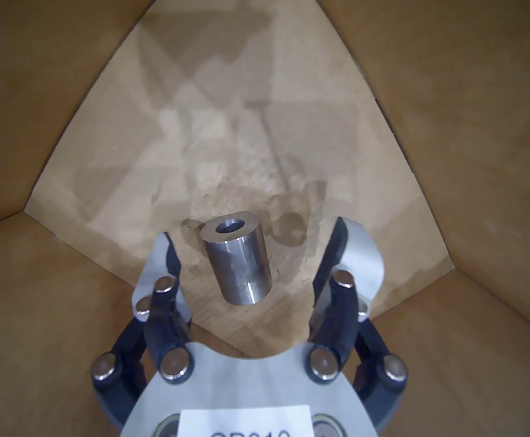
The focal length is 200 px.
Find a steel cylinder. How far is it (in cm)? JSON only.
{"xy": [234, 243], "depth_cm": 11.3}
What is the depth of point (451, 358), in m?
0.14
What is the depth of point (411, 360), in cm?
14.9
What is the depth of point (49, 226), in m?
0.14
